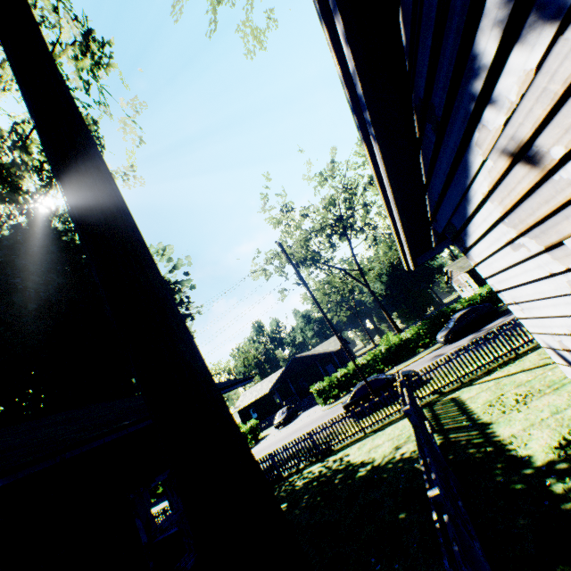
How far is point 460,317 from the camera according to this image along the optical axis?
23.1m

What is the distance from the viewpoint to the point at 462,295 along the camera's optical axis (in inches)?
1860

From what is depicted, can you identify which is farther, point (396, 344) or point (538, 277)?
point (396, 344)

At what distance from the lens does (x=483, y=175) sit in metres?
2.74

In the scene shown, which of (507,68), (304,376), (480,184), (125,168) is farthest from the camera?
(304,376)

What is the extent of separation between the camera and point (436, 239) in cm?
504

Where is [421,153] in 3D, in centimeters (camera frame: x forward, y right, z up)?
(356, 170, 165)

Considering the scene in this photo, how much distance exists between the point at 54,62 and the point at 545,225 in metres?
7.47

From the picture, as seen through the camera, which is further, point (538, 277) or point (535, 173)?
point (538, 277)

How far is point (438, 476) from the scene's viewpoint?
206 inches

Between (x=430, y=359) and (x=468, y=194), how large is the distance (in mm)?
21736

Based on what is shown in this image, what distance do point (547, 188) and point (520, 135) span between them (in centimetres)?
46

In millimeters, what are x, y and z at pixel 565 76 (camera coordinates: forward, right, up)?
(1562, 1531, 1145)

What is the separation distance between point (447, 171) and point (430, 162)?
31 cm

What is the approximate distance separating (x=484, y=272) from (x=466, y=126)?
92.6 inches

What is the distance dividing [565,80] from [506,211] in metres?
1.39

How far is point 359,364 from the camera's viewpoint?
29750mm

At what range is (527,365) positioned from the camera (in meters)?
10.5

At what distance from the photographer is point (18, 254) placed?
467 inches

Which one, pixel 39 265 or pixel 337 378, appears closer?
pixel 39 265

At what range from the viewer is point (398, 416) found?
1341 centimetres

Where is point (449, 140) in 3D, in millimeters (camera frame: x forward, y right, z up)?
(2883, 1653, 1464)

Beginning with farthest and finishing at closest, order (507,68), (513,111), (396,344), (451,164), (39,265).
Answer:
(396,344)
(39,265)
(451,164)
(513,111)
(507,68)
